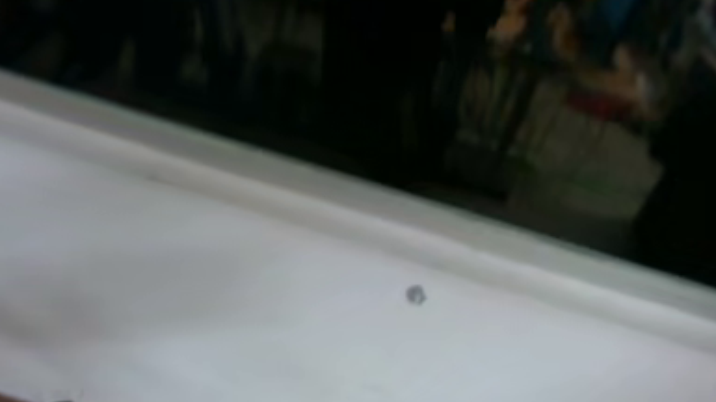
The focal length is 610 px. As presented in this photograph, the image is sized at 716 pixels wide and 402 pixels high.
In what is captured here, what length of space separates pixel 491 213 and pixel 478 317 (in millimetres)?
93

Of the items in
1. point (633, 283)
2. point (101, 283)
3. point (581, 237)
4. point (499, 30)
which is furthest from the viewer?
point (101, 283)

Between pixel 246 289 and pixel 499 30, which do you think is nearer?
pixel 499 30

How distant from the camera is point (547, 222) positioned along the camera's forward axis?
0.530 meters

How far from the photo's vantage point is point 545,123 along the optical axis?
1.601 ft

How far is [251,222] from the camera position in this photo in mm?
520

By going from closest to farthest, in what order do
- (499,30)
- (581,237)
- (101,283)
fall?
(499,30) → (581,237) → (101,283)

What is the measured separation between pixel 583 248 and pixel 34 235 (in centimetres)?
50.7

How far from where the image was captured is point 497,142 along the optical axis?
0.503 m

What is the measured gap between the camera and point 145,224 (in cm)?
54.4

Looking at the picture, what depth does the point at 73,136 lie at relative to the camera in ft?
1.698

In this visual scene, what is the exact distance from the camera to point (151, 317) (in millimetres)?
600

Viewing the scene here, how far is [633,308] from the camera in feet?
1.586

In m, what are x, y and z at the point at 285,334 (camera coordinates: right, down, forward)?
(-0.068, 0.126, 0.573)

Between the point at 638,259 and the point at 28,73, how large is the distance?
1.886ft

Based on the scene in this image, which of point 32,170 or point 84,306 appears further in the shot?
point 84,306

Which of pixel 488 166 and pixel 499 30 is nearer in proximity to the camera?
pixel 499 30

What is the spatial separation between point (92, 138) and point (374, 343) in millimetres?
305

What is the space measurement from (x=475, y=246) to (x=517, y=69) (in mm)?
145

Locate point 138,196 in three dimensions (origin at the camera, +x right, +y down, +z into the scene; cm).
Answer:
(-19.0, -0.4, 53.1)

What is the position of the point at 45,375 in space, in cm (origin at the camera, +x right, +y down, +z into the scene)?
(-35.0, 19.6, 68.0)

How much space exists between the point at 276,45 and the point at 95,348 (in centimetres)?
38.0

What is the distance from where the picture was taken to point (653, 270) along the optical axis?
52.2 cm
